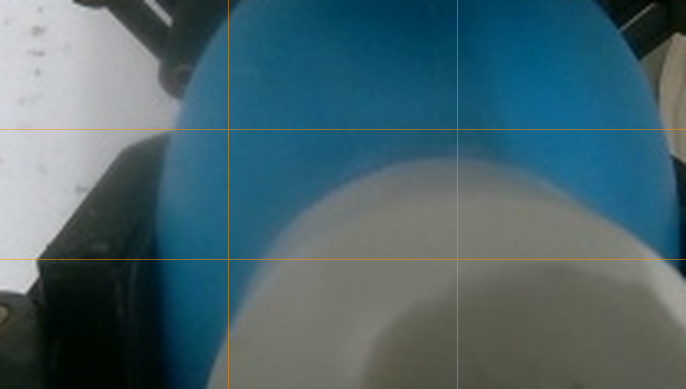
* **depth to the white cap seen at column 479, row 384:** 0.055 m
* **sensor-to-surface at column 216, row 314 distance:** 0.075 m
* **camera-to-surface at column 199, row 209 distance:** 0.077 m
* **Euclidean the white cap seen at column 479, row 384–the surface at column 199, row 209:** 0.036 m
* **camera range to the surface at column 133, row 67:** 0.326 m
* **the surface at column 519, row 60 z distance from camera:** 0.076 m
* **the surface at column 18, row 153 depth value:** 0.331 m
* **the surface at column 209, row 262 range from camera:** 0.075 m
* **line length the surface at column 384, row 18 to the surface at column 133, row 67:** 0.272 m
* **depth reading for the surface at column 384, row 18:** 0.077 m
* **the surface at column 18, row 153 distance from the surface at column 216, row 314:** 0.294 m
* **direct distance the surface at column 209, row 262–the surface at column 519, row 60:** 0.039 m
